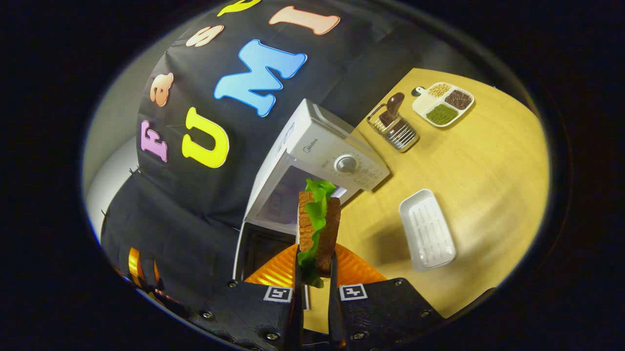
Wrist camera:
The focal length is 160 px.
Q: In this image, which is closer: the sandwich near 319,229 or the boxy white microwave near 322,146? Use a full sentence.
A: Between the sandwich near 319,229 and the boxy white microwave near 322,146, the one more in the foreground is the sandwich.
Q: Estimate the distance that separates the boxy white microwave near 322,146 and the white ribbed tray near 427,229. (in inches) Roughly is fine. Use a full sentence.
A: A string stretched from the boxy white microwave near 322,146 to the white ribbed tray near 427,229 would measure 11 inches.
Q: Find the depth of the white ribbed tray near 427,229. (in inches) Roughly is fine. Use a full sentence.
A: Relative to the camera, the white ribbed tray near 427,229 sits at a depth of 9 inches.
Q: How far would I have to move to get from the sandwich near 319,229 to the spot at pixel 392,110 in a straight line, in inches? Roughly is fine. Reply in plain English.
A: Straight-line distance, the sandwich near 319,229 to the spot at pixel 392,110: 11 inches.
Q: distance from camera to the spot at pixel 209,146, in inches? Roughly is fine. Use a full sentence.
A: Looking through the camera, the spot at pixel 209,146 is about 25 inches away.
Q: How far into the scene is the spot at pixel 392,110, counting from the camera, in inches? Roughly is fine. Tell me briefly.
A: The spot at pixel 392,110 sits 9 inches from the camera.
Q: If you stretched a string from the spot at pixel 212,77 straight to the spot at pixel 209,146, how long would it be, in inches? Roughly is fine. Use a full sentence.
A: The vector from the spot at pixel 212,77 to the spot at pixel 209,146 has a length of 15 inches.
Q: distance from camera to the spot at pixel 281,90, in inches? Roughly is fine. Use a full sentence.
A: Measured from the camera, the spot at pixel 281,90 is 21 inches away.
